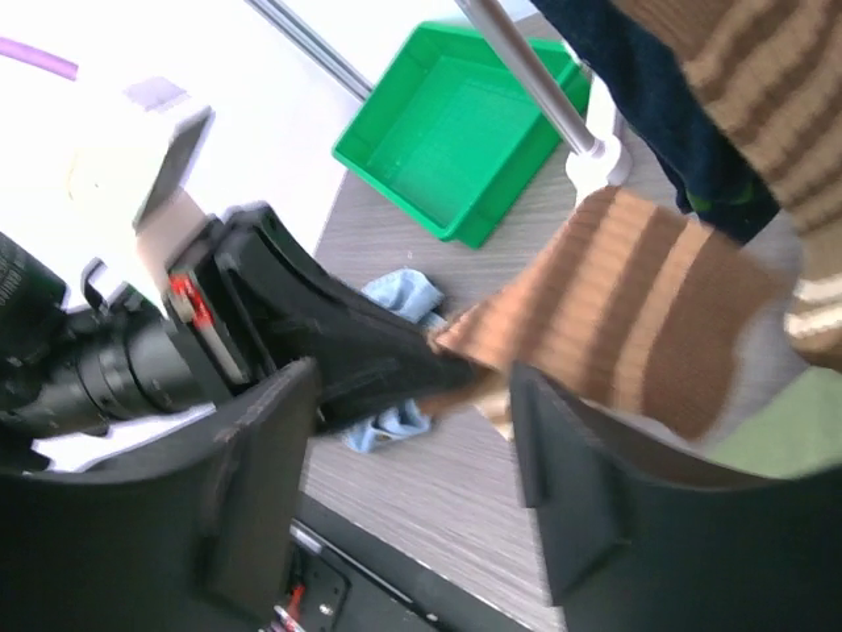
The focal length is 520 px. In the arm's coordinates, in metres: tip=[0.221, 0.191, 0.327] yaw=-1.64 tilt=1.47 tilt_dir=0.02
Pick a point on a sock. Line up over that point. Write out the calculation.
Sock: pixel (621, 341)
Spot straight below the gripper: (731, 524)
Error right in the picture ≈ 0.032 m (measured parallel to the ground, though from here the point appears left of the landing spot)
Error up in the picture ≈ 0.035 m
Picture right, in the arm's axes = (cos(yaw), sin(yaw)) = (cos(-1.64), sin(-1.64)) = (-0.069, -0.998)
Picture up, in the arm's axes = (-sin(yaw), cos(yaw)) = (0.998, -0.069)
Move = error right × picture right + error up × picture up = 0.032 × (-0.069, -0.998) + 0.035 × (0.998, -0.069) = (0.033, -0.034) m
Goal = tip + move = (0.221, 0.191) + (0.033, -0.034) = (0.254, 0.157) m
Length of the move = √(0.033² + (-0.034)²) = 0.047 m
Lined up already (within 0.02 m)? 0.047 ≥ 0.02, so no
